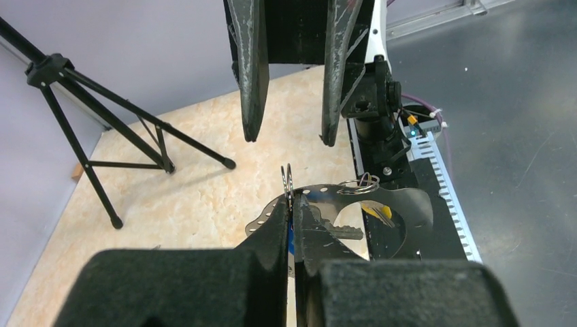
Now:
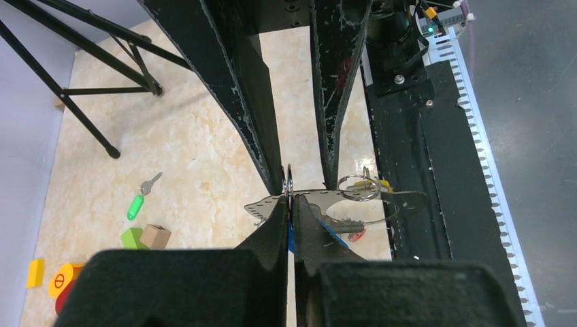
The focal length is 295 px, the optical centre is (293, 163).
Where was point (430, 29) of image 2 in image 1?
[412, 133]
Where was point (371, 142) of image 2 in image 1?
[362, 226]
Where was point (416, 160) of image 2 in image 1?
[404, 244]
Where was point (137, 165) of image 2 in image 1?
[137, 237]
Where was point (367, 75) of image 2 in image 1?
[359, 166]
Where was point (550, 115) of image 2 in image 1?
[520, 208]
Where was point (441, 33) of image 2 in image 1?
[421, 136]
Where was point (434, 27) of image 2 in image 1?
[416, 131]
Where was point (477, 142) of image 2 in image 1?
[459, 229]
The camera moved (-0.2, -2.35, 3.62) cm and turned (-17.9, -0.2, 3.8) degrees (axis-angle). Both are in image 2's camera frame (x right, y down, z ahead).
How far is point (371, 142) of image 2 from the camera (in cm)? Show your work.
Match in image 1: (362, 226)
Lens distortion: small
Corrected for the turn = (362, 226) rotated by (17.9, 0.2, -3.8) degrees = (363, 128)
Disparity in y = 128 - 142 = -14 px
Pixels from centre = 128 - 163 = -35 px
Depth = (focal length * move down - pixels from centre * move ahead) / disparity = (295 * (-2.35) - (-35) * 3.62) / (-14) = (-693.25 - (-126.7)) / (-14) = -566.55 / (-14) = 40.5 cm
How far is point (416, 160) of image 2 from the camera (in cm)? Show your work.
Match in image 1: (404, 244)
Lens distortion: small
Corrected for the turn = (404, 244) rotated by (17.9, 0.2, -3.8) degrees = (404, 143)
Disparity in y = 143 - 160 = -17 px
Pixels from centre = 143 - 163 = -20 px
Depth = (focal length * move down - pixels from centre * move ahead) / disparity = (295 * (-2.35) - (-20) * 3.62) / (-17) = (-693.25 - (-72.4)) / (-17) = -620.85 / (-17) = 36.5 cm
